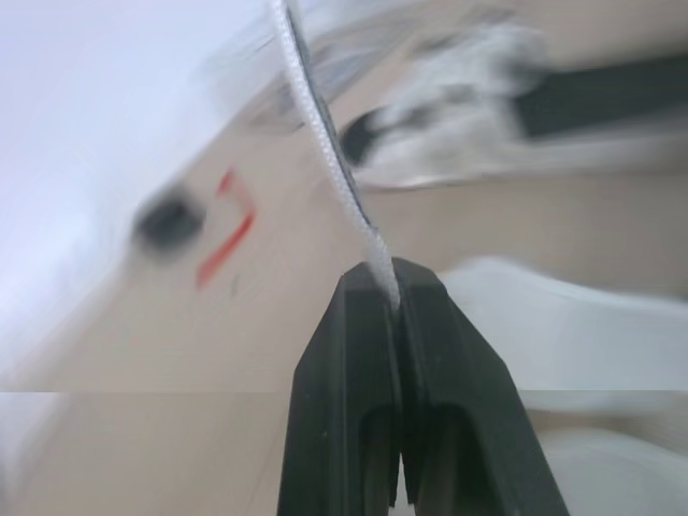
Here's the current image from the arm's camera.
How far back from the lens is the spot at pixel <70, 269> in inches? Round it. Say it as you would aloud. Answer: twenty inches
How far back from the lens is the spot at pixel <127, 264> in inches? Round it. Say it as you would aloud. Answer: twenty-one inches
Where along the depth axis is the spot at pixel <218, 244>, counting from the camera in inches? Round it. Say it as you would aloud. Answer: eighteen inches
